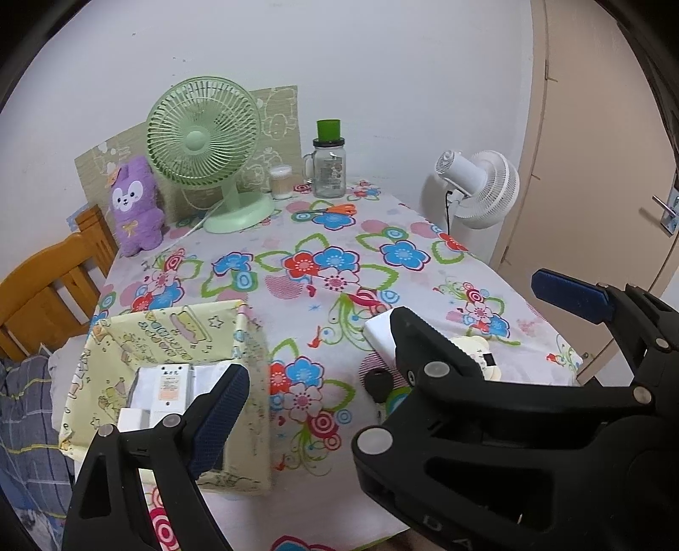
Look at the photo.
Between pixel 441,203 and pixel 204,400, the one that comes first in depth is pixel 204,400.
The direct distance between pixel 441,203 and pixel 204,400 works out to 105.6 cm.
Checking pixel 305,195 against pixel 176,425, the farther from the camera turns out to be pixel 305,195.
